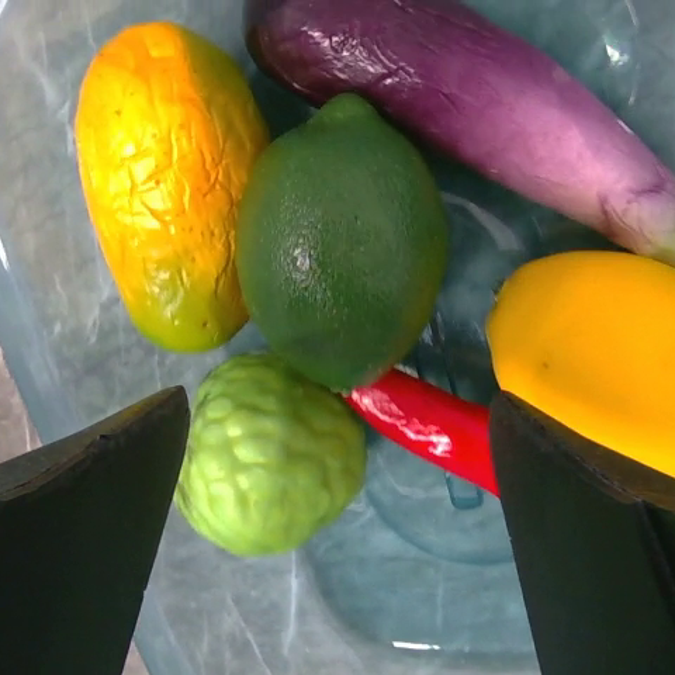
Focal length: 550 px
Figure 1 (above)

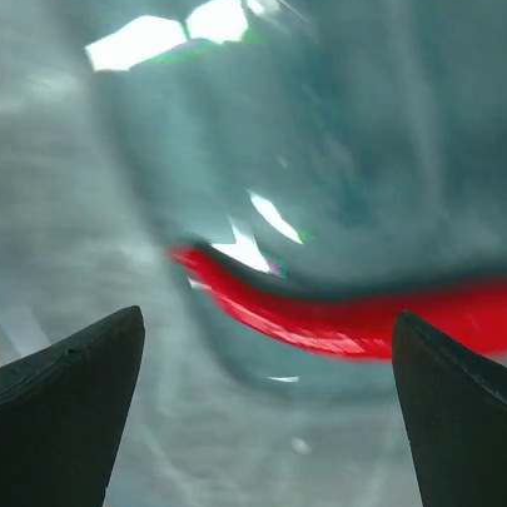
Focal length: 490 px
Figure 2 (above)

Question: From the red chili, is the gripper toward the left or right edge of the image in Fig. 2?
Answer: Left

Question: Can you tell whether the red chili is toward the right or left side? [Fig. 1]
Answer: Right

